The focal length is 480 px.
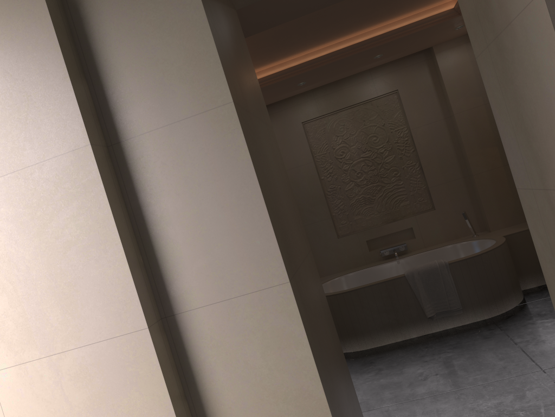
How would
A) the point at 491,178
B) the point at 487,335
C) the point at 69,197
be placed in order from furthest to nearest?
the point at 491,178, the point at 487,335, the point at 69,197

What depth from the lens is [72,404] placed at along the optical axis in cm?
164

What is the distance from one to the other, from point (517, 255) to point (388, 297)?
1.35m

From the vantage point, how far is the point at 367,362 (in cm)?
389

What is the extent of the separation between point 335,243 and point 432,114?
1.70 metres

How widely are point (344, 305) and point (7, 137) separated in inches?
126

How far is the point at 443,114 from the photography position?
500 centimetres

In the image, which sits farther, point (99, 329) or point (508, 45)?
point (508, 45)

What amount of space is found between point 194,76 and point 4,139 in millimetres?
683

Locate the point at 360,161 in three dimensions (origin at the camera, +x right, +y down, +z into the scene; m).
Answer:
(0.90, -0.51, 5.19)

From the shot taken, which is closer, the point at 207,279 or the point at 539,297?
the point at 207,279

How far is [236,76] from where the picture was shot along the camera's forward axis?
5.96ft

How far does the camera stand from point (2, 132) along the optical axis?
64.2 inches

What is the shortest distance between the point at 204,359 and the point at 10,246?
2.53 ft

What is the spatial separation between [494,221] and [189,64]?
13.4ft

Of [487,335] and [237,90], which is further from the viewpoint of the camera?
[487,335]

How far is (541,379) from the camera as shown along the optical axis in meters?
2.79

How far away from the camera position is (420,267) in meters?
4.08

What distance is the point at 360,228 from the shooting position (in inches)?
206

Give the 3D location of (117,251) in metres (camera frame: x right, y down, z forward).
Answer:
(-0.53, 0.14, 1.59)

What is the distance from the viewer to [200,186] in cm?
165

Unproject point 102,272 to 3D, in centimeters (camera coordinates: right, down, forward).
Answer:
(-58, 21, 160)

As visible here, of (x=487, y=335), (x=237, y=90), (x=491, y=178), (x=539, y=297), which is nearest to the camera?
(x=237, y=90)
